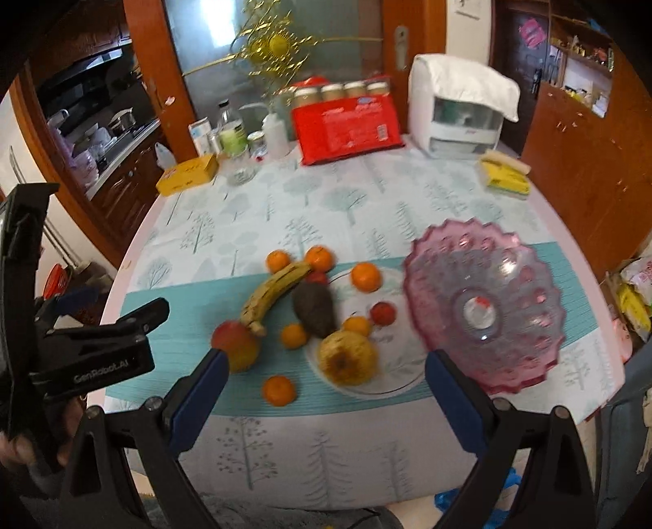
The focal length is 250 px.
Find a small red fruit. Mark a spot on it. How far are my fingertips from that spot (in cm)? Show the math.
Where the fingertips would meet: pixel (329, 348), depth ≈ 12.9 cm
Small red fruit: pixel (383, 313), depth ≈ 32.7 cm
Forward = object depth - fingertip depth = 32.7 - 12.9 = 19.8 cm
Right of the fingertips ≈ 7.5 cm
Down from the fingertips ≈ 0.8 cm
Distance = √(forward² + right² + down²) = √(19.8² + 7.5² + 0.8²) = 21.2 cm
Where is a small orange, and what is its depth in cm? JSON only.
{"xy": [279, 392], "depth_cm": 27.5}
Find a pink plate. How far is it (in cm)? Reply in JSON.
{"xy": [483, 300], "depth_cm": 34.2}
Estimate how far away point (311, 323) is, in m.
0.31
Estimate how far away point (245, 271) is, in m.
0.42
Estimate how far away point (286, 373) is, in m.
0.32
